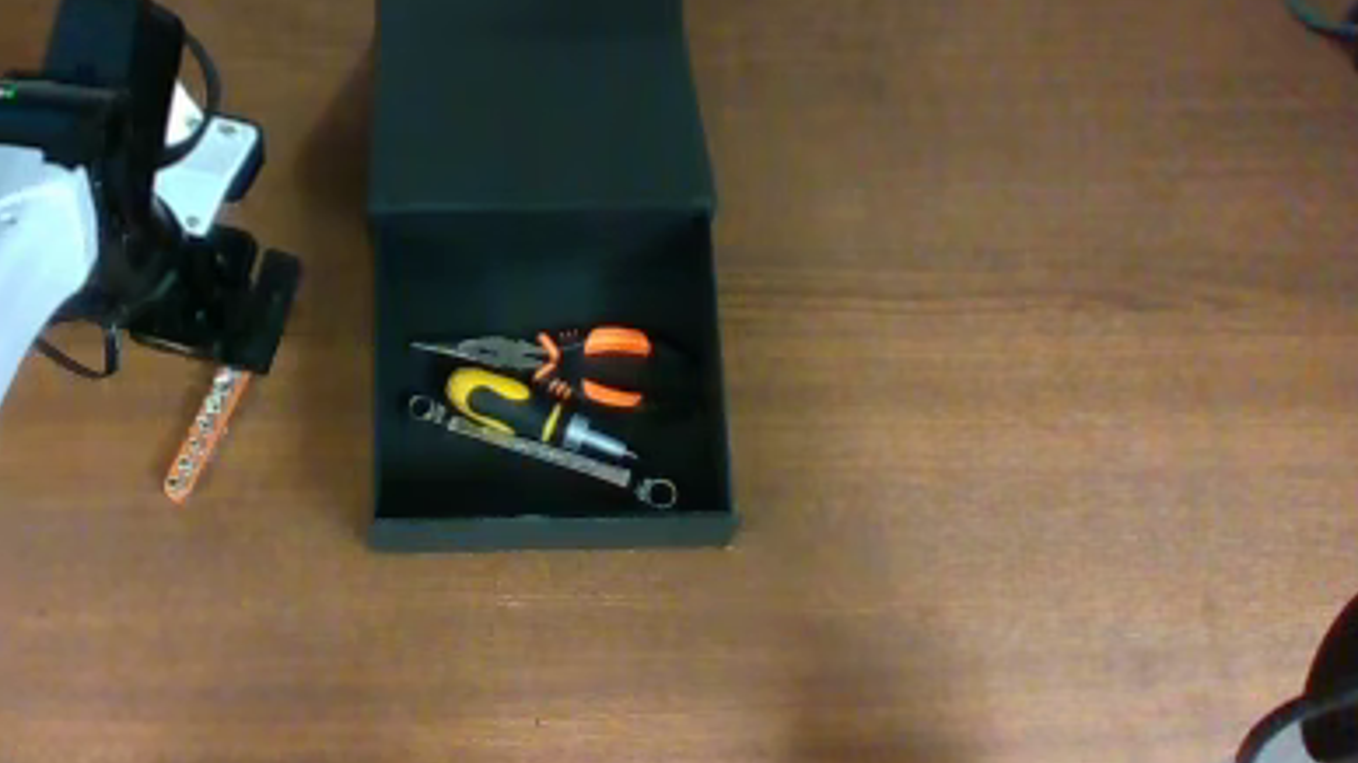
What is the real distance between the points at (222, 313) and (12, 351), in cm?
21.7
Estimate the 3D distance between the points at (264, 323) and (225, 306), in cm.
2.5
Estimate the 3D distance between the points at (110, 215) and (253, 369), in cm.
16.6
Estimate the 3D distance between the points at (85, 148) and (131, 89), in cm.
8.8
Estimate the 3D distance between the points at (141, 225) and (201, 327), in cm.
12.3
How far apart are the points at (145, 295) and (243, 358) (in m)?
0.07
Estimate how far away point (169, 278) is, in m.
0.76
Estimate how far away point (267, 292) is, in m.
0.80
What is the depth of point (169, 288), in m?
0.76
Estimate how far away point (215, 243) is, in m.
0.79
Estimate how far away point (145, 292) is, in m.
0.75
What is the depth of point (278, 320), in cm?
79.8
